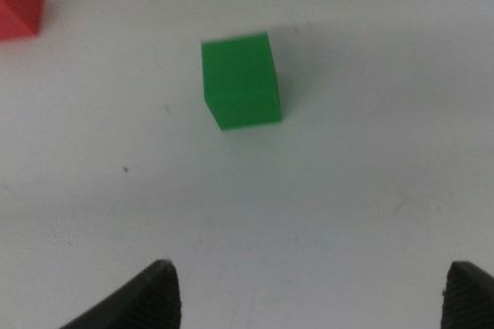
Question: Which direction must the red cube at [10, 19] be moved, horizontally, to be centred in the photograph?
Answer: right

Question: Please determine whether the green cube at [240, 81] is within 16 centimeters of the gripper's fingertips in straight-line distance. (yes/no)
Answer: no

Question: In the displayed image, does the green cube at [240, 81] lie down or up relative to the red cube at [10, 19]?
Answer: down

